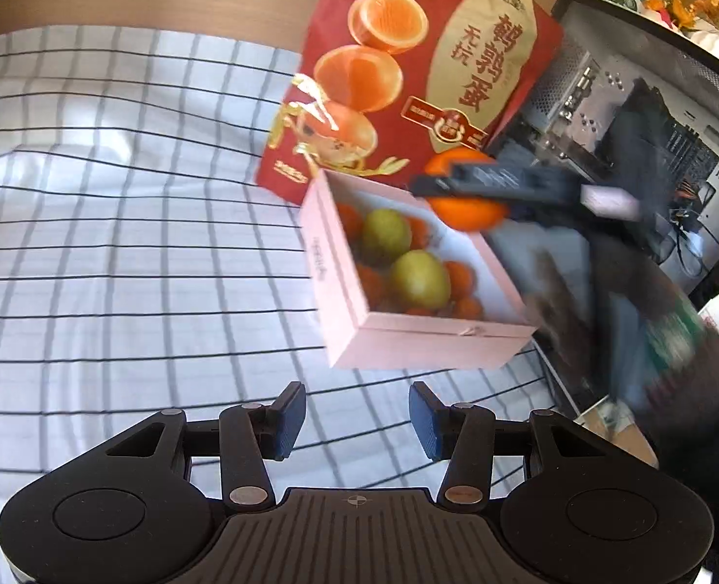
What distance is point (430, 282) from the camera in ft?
1.095

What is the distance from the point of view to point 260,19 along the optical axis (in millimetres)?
313

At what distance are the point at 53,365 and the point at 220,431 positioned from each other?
7.94 inches

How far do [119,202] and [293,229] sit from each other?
193 millimetres

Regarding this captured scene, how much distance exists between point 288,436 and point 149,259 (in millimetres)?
246

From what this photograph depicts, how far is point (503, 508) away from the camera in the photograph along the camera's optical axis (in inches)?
2.12

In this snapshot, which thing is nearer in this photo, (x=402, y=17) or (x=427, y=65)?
(x=402, y=17)

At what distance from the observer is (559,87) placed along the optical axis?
16.74 inches

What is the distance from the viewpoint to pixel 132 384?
0.206 m

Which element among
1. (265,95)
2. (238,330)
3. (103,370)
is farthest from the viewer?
(265,95)

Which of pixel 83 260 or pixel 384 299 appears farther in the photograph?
pixel 384 299

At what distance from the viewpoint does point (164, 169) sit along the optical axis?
33.2 centimetres

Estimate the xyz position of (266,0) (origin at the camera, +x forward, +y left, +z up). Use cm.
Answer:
(29.8, 10.0, 32.2)

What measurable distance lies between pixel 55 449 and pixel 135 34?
394 mm

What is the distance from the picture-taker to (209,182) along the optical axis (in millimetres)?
378

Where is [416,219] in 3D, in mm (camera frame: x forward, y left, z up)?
(431, -68, 87)

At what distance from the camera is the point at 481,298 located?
40.8 cm

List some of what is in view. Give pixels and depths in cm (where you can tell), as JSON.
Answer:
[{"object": "red snack bag", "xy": [404, 77], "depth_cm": 32.7}, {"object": "pink box", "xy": [350, 292], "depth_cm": 27.0}, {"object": "open computer case", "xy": [618, 124]}, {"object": "checked cloth", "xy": [111, 223], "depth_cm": 28.4}]
